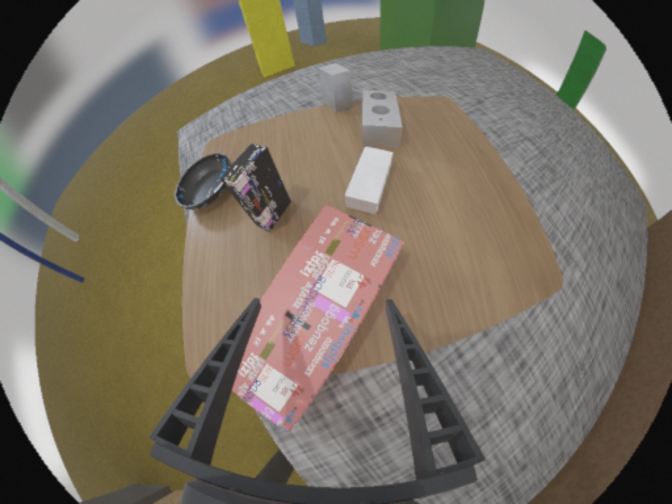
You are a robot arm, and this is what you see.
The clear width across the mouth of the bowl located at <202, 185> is 8 cm.
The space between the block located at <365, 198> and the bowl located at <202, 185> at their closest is 13 cm.
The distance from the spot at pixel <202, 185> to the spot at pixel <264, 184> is 13 cm.
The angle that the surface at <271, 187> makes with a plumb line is 0°.
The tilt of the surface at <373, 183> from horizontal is 0°.
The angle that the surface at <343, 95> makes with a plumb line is 0°.
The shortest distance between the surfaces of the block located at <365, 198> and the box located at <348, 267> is 2 cm.
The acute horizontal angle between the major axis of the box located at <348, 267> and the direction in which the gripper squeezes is 59°.
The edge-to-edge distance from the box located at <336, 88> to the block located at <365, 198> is 10 cm.
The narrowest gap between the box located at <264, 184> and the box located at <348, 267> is 5 cm.
